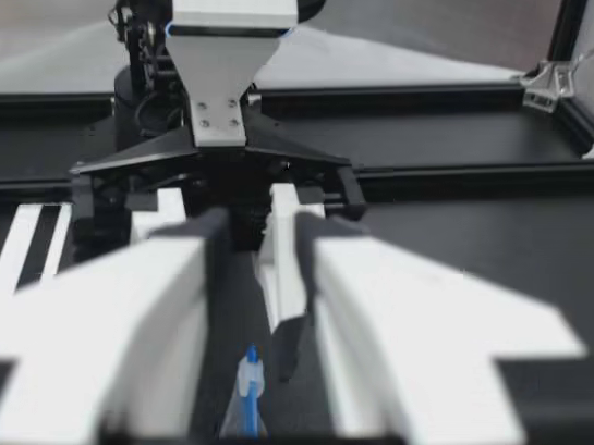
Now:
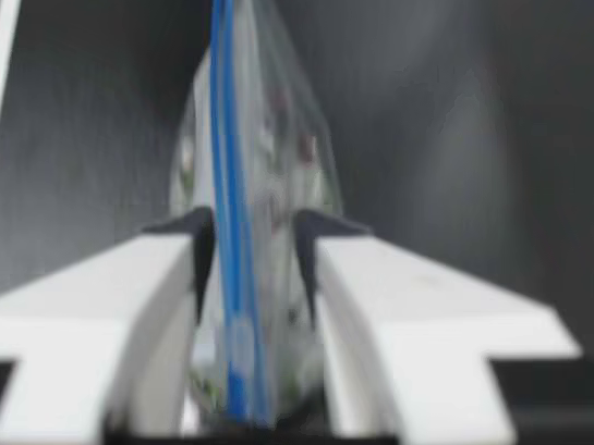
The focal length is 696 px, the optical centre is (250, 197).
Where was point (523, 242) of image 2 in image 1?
out of view
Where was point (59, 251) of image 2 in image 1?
out of view
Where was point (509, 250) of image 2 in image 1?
out of view
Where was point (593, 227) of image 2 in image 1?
out of view
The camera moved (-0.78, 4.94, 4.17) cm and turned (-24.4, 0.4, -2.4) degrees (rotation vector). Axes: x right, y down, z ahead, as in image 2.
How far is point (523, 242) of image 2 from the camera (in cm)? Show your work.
In image 1: out of view, so can't triangulate
Estimated depth: about 35.6 cm
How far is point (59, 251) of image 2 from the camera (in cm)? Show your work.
In image 1: out of view, so can't triangulate
Estimated depth: about 34.3 cm
